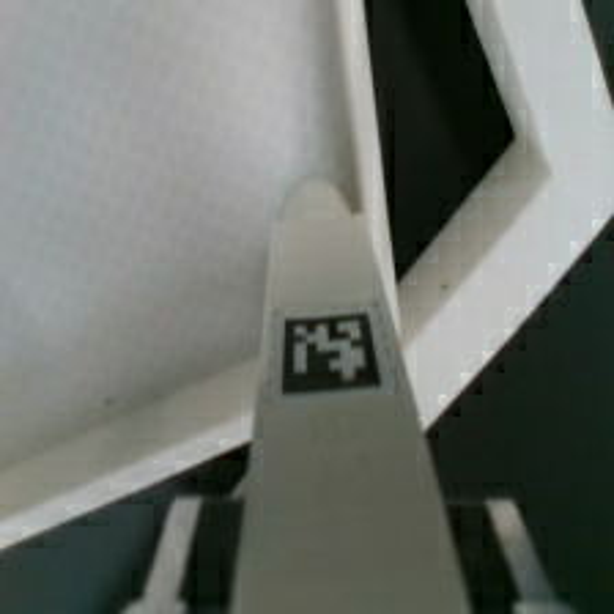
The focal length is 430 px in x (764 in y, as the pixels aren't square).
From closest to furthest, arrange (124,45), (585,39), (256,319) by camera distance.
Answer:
1. (585,39)
2. (124,45)
3. (256,319)

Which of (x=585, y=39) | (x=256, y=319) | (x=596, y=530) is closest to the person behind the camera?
(x=585, y=39)

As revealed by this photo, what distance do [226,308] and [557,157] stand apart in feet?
0.408

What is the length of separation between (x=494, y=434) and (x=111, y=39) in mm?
181

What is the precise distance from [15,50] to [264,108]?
0.090 meters

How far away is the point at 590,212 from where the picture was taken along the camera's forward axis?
143 mm

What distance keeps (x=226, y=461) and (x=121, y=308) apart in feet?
0.196

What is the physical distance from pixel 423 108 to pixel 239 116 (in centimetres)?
6.8

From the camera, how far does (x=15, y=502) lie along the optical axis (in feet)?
0.602

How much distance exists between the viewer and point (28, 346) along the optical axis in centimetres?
18.4

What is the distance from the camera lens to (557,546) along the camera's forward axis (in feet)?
0.686

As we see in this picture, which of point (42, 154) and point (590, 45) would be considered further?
point (42, 154)

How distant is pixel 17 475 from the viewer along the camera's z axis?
0.193 metres

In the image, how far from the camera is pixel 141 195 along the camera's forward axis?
0.169m

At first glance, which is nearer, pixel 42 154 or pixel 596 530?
pixel 42 154

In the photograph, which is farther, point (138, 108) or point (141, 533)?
point (141, 533)

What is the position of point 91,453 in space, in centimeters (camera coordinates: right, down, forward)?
(-9.4, 3.7, 18.7)

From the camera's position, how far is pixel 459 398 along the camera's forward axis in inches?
7.52

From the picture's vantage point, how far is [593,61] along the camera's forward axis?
132mm

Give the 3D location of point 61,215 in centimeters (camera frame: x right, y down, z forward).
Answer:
(-9.8, -1.9, 17.1)

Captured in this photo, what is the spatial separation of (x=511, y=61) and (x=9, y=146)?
0.589 feet

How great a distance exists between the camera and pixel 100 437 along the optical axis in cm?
19.0

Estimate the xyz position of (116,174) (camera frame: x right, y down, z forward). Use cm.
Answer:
(-7.5, -2.8, 16.7)
